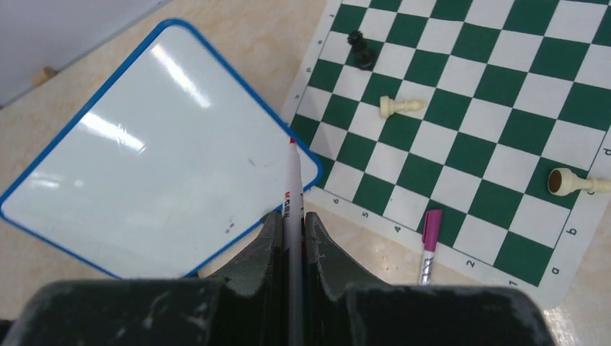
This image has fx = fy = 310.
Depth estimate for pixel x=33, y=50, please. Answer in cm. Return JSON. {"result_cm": 58.9}
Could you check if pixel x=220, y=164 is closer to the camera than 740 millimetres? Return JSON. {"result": true}
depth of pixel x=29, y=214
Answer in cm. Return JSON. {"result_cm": 33.1}
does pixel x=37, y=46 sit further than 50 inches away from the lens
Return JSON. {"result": false}
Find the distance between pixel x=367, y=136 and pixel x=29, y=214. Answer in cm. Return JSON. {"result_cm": 37.7}
